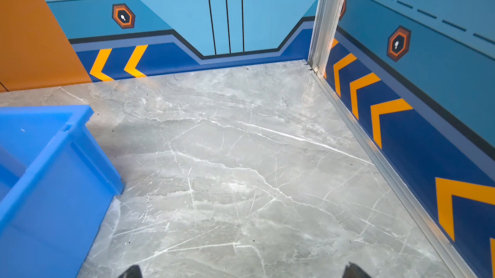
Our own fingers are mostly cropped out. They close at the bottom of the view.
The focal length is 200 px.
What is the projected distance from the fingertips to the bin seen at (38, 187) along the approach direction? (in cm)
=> About 8.2 cm along the axis.
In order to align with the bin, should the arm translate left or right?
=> Left!
